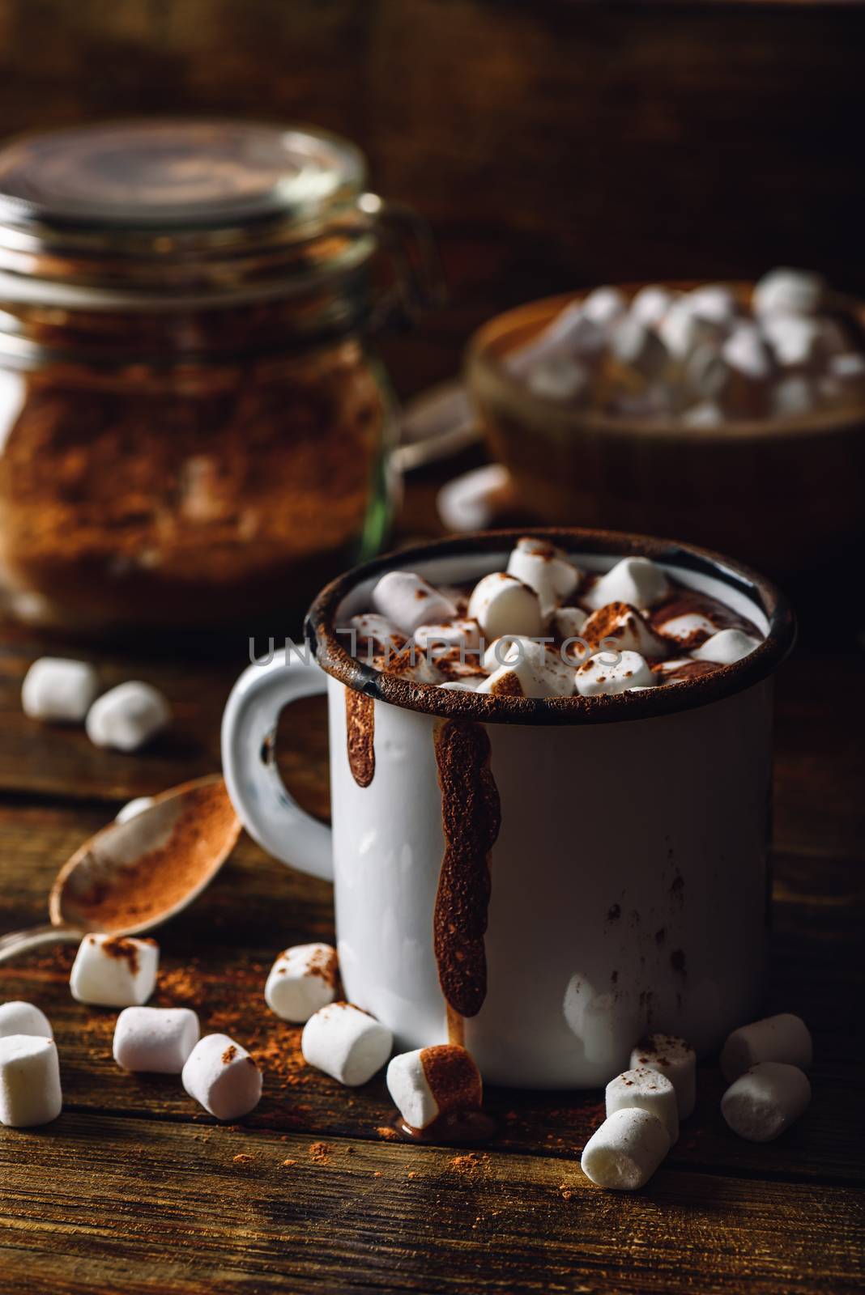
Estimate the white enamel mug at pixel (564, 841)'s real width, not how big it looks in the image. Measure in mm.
98 mm
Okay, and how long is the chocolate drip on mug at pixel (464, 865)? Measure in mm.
56 mm
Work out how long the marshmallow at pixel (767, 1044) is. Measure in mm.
17 mm
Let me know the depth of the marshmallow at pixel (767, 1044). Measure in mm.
457 mm
